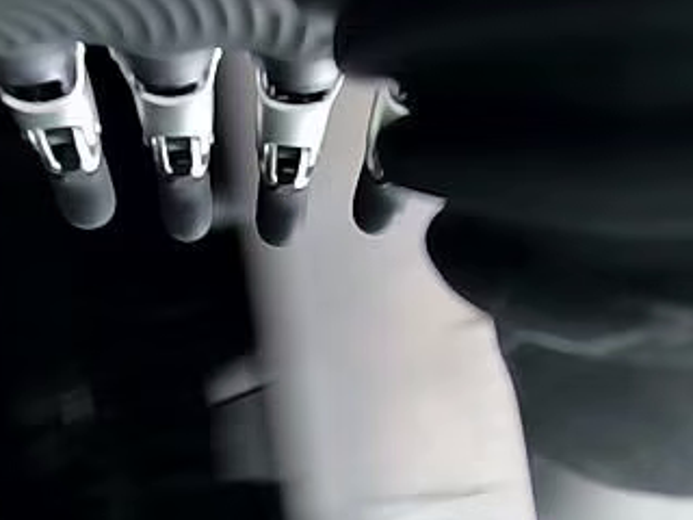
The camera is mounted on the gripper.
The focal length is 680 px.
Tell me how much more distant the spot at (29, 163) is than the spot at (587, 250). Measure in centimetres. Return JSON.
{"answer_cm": 25.6}
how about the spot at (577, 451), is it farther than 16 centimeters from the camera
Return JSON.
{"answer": false}
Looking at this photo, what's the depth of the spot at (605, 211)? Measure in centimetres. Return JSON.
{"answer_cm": 6.0}
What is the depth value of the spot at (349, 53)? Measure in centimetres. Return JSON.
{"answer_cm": 7.0}
